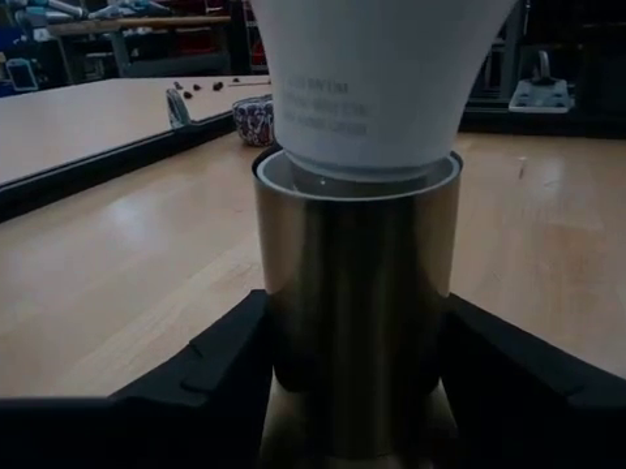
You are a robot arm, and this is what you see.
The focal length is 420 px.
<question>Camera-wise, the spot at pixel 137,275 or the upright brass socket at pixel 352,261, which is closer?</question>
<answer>the upright brass socket at pixel 352,261</answer>
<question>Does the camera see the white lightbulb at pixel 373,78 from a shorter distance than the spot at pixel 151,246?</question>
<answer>yes</answer>
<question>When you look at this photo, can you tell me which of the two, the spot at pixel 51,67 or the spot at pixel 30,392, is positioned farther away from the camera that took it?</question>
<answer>the spot at pixel 51,67</answer>
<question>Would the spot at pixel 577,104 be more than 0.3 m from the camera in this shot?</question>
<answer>yes</answer>
